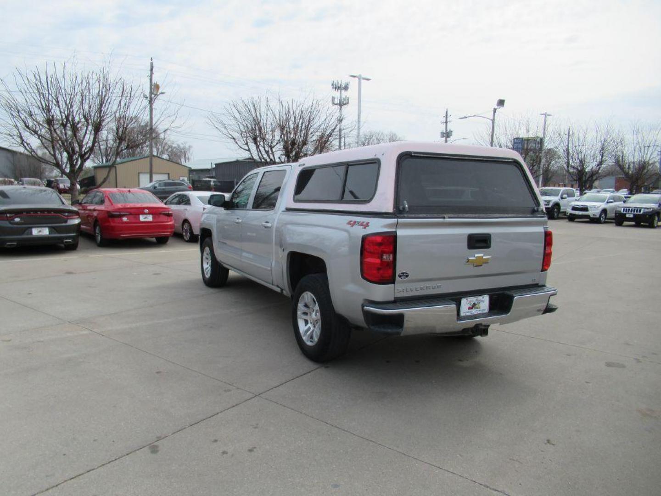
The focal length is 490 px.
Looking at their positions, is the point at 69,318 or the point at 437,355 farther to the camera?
the point at 69,318

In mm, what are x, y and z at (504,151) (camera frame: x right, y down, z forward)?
(1637, -906, 4621)

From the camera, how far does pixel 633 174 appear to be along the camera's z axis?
43219 millimetres

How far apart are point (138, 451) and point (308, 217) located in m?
2.49

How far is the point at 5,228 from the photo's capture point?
9914 millimetres

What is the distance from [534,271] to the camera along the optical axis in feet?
14.8

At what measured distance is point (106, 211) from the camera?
458 inches

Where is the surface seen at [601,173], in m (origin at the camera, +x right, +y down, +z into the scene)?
(25.90, -7.14, 46.94)

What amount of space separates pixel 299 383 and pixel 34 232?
8.61 meters

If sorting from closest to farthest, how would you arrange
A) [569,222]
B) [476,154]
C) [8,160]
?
[476,154] → [569,222] → [8,160]

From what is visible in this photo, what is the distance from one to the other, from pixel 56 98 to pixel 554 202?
24560 mm

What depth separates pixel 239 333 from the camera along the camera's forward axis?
5.46 m

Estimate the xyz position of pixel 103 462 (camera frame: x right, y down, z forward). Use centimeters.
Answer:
(-135, 128, 292)

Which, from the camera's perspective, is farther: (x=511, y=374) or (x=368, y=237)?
(x=511, y=374)

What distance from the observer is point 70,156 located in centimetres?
1755

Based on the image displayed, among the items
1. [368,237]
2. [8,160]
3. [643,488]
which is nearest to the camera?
[643,488]

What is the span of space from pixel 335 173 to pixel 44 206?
27.2 feet

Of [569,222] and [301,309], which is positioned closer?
[301,309]

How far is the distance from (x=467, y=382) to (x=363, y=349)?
1.17 metres

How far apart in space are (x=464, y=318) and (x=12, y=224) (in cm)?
969

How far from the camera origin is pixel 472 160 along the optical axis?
4.44 m

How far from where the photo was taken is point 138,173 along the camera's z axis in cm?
4488

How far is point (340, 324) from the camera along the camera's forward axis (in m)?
4.32
